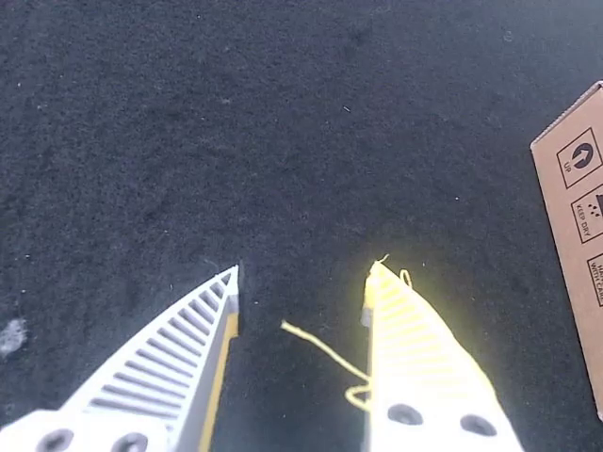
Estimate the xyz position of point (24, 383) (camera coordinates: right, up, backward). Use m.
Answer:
(-0.092, -0.056, -0.148)

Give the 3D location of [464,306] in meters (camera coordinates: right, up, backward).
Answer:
(0.079, -0.039, -0.196)

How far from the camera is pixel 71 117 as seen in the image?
7.89 inches

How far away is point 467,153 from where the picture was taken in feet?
0.79

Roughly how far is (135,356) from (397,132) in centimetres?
18.8

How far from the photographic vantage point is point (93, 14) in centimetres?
23.2

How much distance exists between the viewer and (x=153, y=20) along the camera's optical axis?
0.783ft

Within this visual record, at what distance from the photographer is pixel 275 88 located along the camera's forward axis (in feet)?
0.77

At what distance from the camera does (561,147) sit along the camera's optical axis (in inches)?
8.81

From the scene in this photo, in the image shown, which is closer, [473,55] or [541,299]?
[541,299]

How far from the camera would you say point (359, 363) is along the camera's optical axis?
175mm

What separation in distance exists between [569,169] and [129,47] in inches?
9.25

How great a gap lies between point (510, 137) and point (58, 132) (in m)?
0.24

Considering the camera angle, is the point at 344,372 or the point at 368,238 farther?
the point at 368,238

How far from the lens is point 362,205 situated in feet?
0.69

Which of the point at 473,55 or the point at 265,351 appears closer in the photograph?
the point at 265,351

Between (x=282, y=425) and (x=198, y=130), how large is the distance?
137 millimetres
